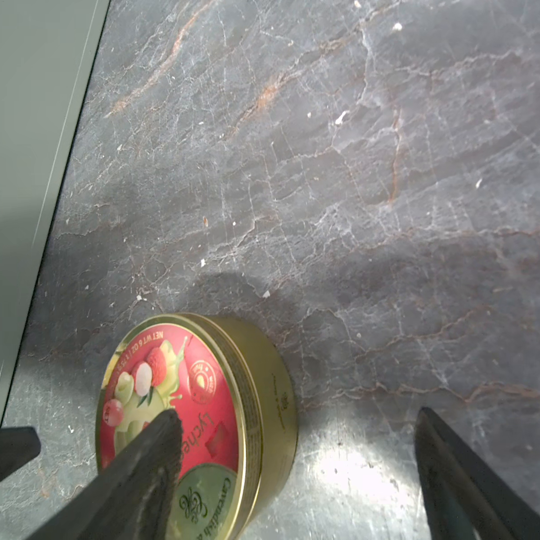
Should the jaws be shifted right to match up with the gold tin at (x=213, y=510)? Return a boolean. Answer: false
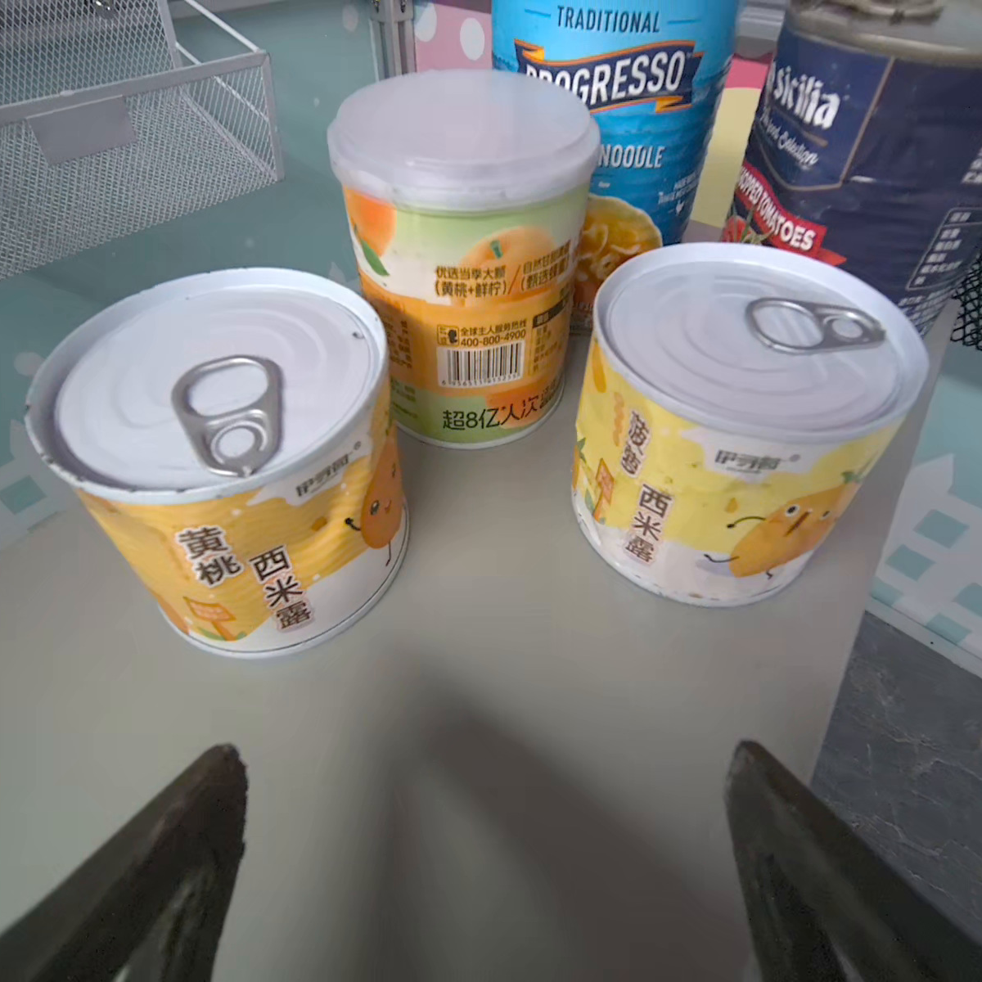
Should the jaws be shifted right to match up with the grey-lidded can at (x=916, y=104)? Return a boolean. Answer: true
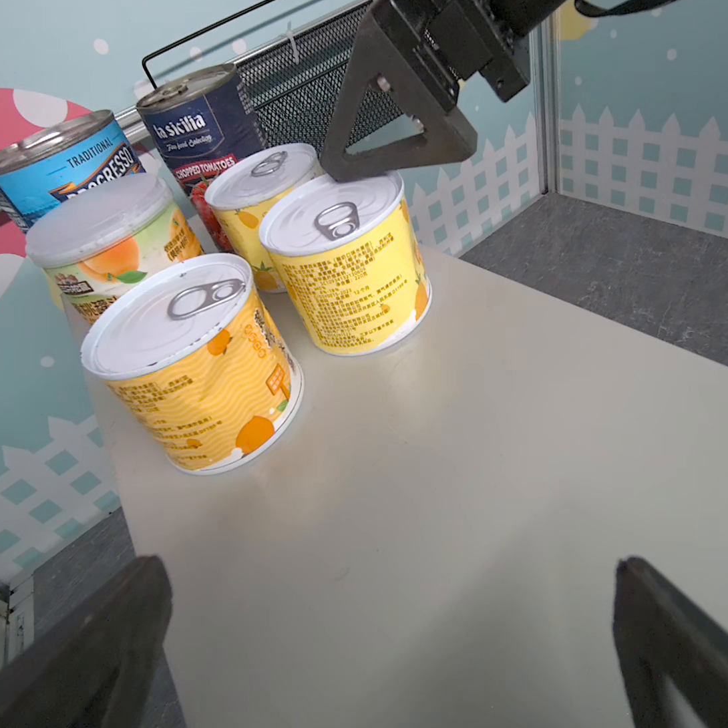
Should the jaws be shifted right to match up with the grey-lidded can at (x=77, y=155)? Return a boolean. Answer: false
